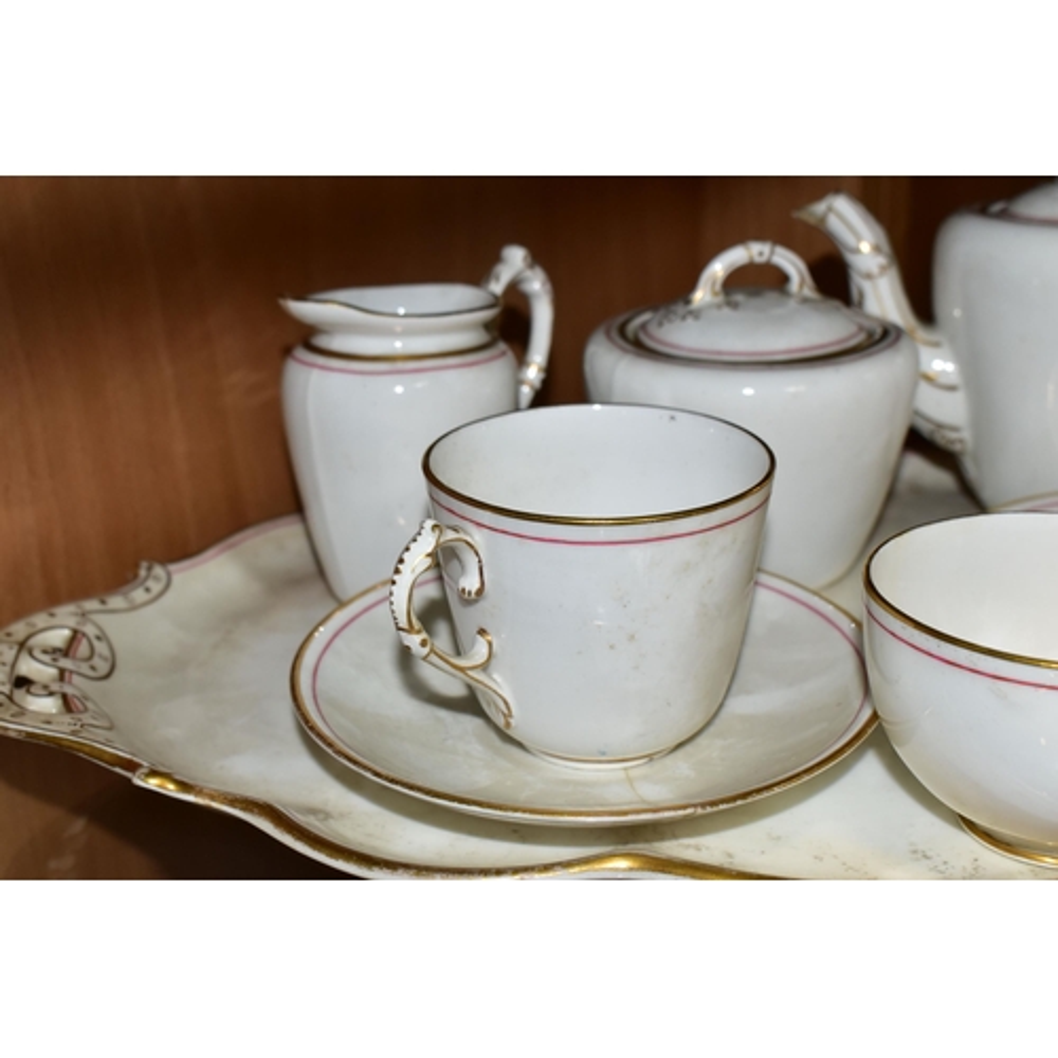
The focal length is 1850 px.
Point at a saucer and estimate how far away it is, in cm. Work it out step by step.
Position in the image: (517, 786)
Opposite edges: (301, 718), (872, 718)
Size in the image = 872 − 301 = 571 px
Real size ≈ 14.8 cm
Distance = focal length × real size ÷ size in the image = 1850 × 14.8 ÷ 571 = 48.0 cm
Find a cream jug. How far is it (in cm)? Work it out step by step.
Position in the image: (396, 403)
Opposite edges: (312, 538), (506, 246)
Size in the image = √((506 − 312)² + (538 − 246)²) = 351 px
Real size ≈ 10.2 cm
Distance = focal length × real size ÷ size in the image = 1850 × 10.2 ÷ 351 = 53.8 cm
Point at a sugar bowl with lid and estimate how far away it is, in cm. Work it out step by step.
Position in the image: (779, 394)
Opposite edges: (678, 301), (885, 496)
Size in the image = √((885 − 678)² + (496 − 301)²) = 284 px
Real size ≈ 8.3 cm
Distance = focal length × real size ÷ size in the image = 1850 × 8.3 ÷ 284 = 54.1 cm
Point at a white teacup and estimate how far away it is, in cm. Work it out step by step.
Position in the image: (593, 570)
Opposite edges: (534, 752), (648, 409)
Size in the image = √((648 − 534)² + (752 − 409)²) = 361 px
Real size ≈ 8.9 cm
Distance = focal length × real size ÷ size in the image = 1850 × 8.9 ÷ 361 = 45.6 cm
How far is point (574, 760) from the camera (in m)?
0.470
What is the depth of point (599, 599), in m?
0.441
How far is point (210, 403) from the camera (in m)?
0.578
